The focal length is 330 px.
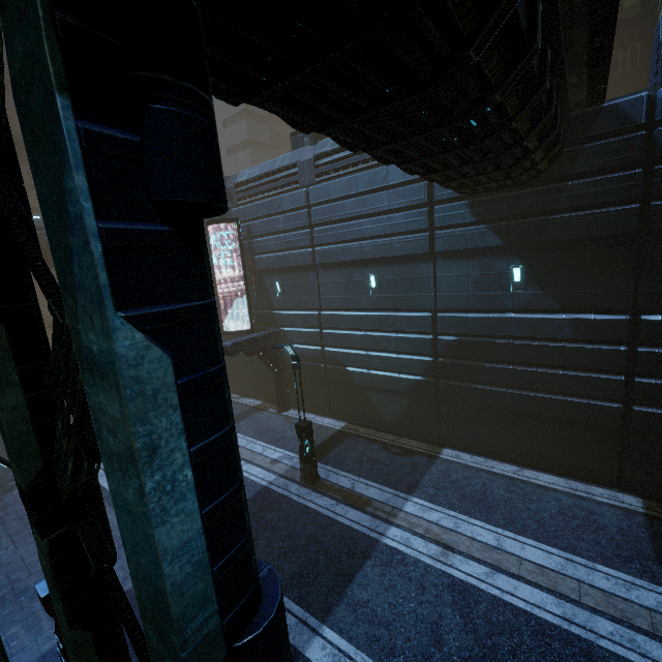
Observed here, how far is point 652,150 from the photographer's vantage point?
891 centimetres

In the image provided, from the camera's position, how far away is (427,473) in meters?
12.8

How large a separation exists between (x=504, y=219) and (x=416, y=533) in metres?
10.6

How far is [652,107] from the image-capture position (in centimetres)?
898

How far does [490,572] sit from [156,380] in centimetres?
1086

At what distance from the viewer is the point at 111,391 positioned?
1.01m

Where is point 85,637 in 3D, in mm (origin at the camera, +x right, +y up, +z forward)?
(-2351, -2935, 3168)

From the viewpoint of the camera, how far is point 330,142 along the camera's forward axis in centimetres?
1534

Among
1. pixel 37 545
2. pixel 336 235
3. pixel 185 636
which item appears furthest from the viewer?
pixel 336 235

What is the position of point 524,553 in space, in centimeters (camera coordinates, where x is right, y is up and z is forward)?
(532, -611, 908)

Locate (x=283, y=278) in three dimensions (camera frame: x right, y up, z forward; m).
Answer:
(-2.59, 2.87, 18.19)

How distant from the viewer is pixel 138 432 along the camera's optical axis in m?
1.00

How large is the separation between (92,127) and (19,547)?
627 inches

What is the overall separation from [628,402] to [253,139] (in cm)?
3982

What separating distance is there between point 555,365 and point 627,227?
15.1ft

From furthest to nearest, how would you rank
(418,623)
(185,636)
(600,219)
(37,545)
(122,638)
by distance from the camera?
(600,219) → (418,623) → (122,638) → (37,545) → (185,636)

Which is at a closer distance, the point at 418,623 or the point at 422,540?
the point at 418,623

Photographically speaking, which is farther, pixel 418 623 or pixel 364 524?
pixel 364 524

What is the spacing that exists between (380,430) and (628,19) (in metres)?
30.2

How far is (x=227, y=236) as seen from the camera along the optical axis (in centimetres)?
1998

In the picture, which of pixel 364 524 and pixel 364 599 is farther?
pixel 364 524

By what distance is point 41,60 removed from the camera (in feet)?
2.68

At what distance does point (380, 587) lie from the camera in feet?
27.9
